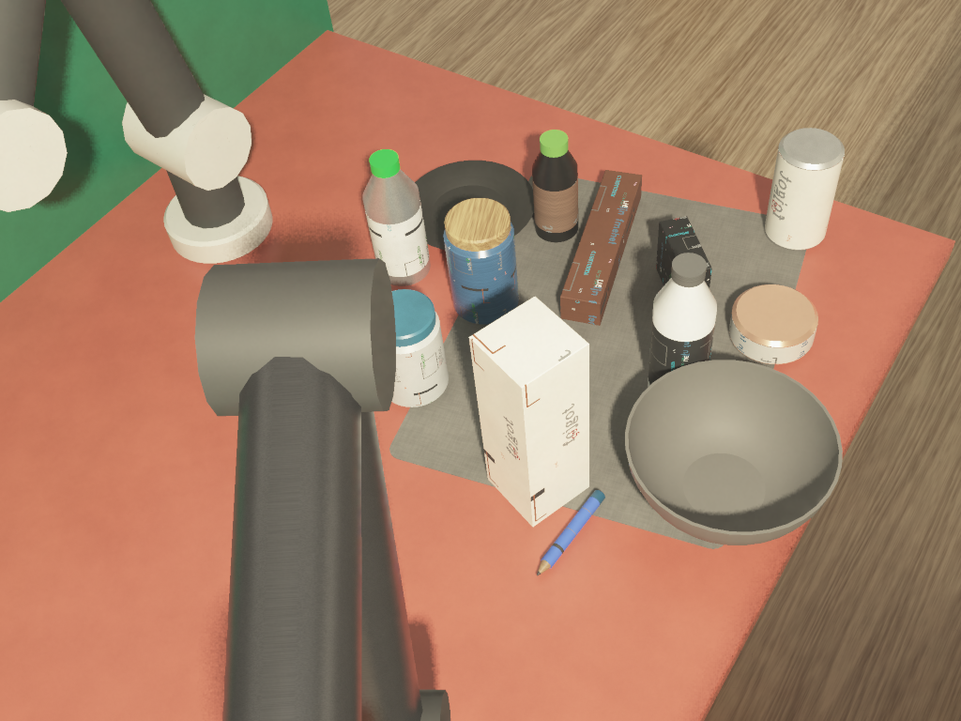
The distance separating the bottle @ (555, 189) and the point at (423, 419) is roughly 11.5 inches.
The actual distance between the box @ (601, 248) and the can @ (803, 188) is close to 8.6 inches.
The camera's distance to the point at (174, 614) comes out to 37.4 inches.
The straight-line distance between the point at (233, 673) and the point at (470, 418) is 25.4 inches.
With the can @ (803, 188) set to zero depth, the point at (417, 6) sits at 64.2 inches.
Going straight from the point at (417, 6) to the point at (812, 321) covers 76.7 inches.
A straight line from the point at (400, 314) to the point at (174, 614) would be 13.4 inches long.
